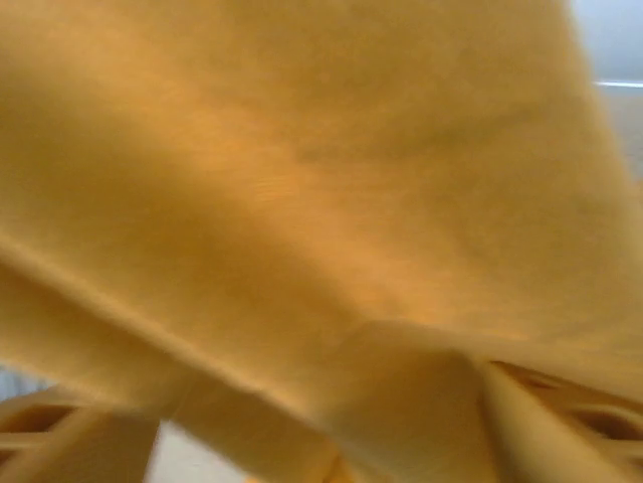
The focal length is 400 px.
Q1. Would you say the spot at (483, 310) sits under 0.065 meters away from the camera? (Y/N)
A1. N

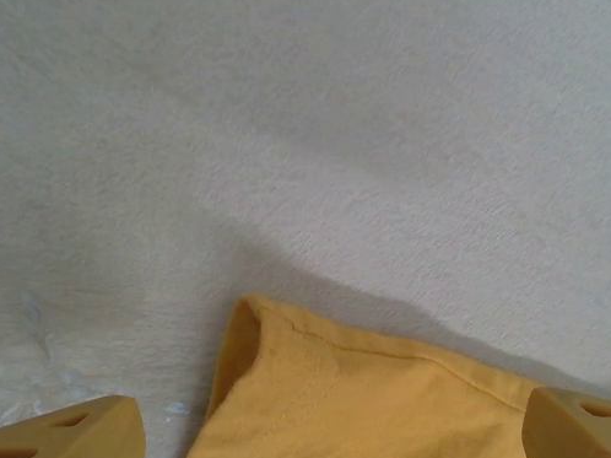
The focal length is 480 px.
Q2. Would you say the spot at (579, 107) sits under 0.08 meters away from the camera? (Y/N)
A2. N

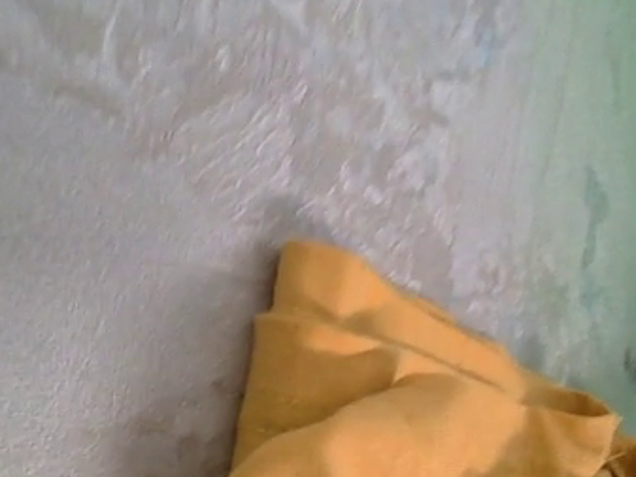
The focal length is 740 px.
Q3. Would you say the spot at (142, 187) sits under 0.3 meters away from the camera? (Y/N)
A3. Y

